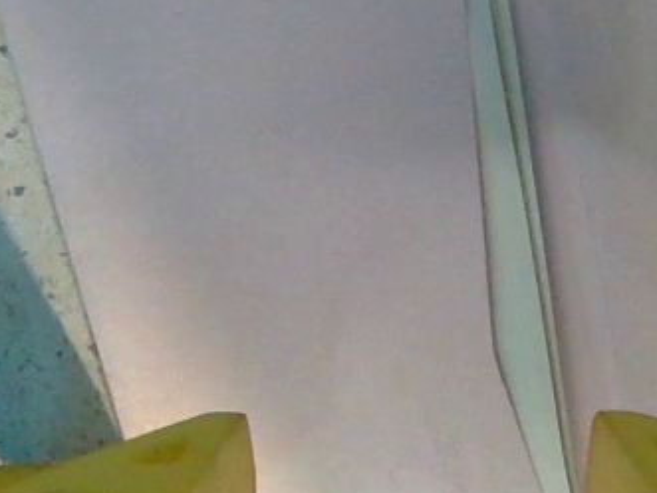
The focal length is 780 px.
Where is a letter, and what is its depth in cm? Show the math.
Pixel: (511, 255)
Edge pixels: (493, 312), (552, 304)
Span in pixels = √((552 - 493)² + (312 - 304)²) = 60 px
Actual span ≈ 1.0 cm
Depth = focal length × actual span / span in pixels = 780 × 1.0 / 60 = 13.0 cm
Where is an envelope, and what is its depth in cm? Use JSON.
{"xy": [227, 76], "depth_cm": 14.3}
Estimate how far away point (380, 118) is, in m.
0.13
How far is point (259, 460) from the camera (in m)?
0.16
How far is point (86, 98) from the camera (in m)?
0.16
